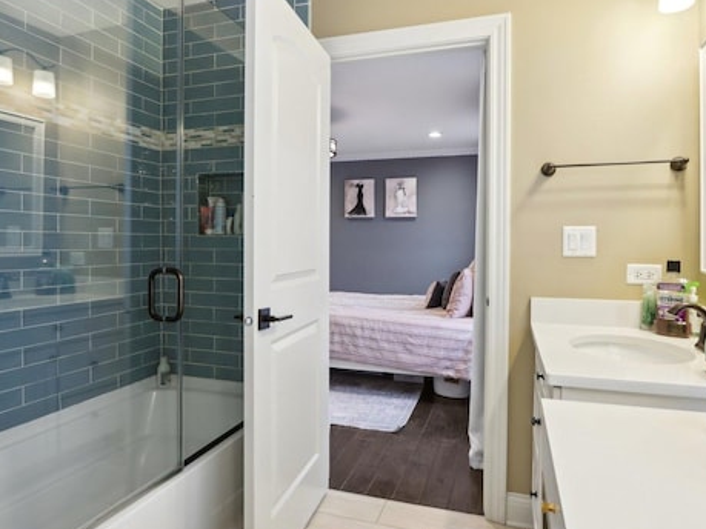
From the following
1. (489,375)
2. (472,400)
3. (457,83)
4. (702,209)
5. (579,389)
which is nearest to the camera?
(579,389)

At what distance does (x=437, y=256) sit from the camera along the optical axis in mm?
5532

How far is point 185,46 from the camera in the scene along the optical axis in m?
2.18

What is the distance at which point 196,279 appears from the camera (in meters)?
2.28

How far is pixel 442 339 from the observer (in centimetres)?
335

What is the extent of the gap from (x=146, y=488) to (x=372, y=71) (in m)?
2.73

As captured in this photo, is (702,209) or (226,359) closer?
(702,209)

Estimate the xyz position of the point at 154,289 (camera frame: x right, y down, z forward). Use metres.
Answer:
(-1.01, 0.12, 2.26)

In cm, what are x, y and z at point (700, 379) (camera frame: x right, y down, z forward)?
(90, 30, 116)

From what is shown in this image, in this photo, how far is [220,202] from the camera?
2.22 meters

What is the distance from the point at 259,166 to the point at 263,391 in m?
0.75

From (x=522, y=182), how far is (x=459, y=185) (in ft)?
11.9

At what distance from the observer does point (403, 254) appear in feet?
18.6

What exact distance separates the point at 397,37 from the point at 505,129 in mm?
652

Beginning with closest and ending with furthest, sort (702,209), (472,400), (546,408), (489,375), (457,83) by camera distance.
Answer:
(546,408)
(702,209)
(489,375)
(472,400)
(457,83)

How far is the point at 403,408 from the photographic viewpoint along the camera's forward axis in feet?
10.7

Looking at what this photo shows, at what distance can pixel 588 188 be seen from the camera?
181 centimetres

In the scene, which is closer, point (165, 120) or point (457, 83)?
point (165, 120)

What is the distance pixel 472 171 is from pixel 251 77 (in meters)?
4.35

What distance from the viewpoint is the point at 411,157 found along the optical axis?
18.2 ft

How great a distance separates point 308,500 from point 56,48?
2203 mm

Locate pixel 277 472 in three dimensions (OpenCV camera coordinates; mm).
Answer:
(-276, 759, 1663)

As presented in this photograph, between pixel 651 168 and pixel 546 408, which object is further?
pixel 651 168
